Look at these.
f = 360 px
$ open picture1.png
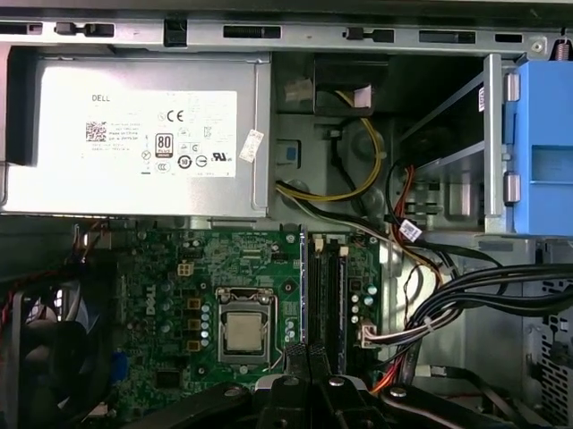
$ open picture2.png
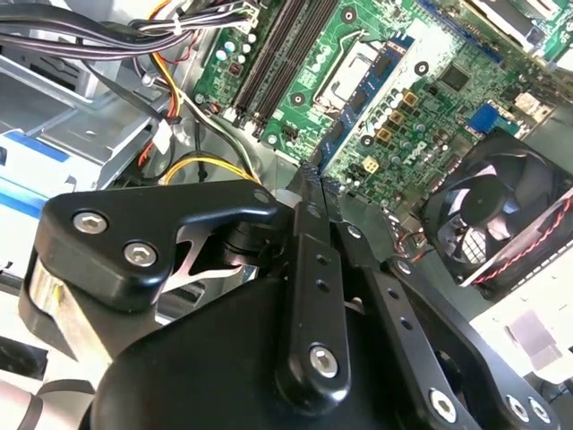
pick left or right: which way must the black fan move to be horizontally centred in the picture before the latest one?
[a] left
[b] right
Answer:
b
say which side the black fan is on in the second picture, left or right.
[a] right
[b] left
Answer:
a
